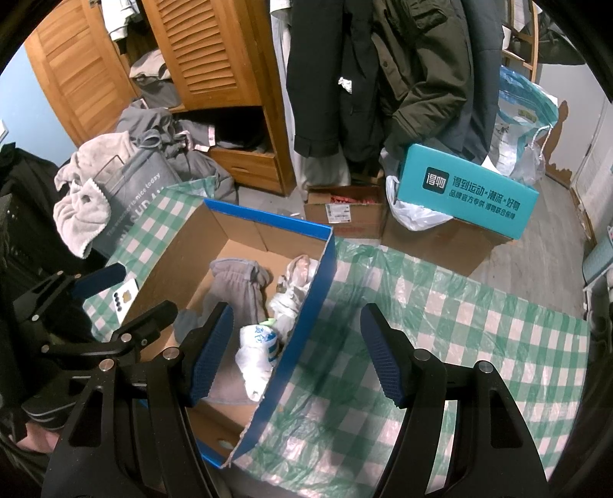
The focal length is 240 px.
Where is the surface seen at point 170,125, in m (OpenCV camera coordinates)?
(-0.514, -0.499, 0.773)

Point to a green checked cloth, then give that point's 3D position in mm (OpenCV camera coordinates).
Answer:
(441, 326), at (221, 121, 298)

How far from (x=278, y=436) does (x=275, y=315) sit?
177 mm

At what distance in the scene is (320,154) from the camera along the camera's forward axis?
56.5 centimetres

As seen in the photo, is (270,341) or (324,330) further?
(324,330)

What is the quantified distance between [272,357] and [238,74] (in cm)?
72.8

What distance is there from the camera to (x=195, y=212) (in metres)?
0.358

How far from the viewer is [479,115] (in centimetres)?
31.4

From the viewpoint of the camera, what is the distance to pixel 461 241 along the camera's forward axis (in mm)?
516

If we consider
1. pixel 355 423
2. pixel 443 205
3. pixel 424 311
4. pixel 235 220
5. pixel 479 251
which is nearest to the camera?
pixel 355 423

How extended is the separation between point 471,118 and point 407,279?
15.04 inches

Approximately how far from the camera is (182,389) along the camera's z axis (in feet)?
0.198

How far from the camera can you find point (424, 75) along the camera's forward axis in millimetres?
329

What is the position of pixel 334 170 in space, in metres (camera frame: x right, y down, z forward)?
(0.138, -0.280, 0.818)

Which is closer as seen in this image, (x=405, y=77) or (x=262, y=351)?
(x=262, y=351)

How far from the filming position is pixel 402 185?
47.0cm

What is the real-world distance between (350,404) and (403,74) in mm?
647

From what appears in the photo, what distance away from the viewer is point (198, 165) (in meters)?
0.894
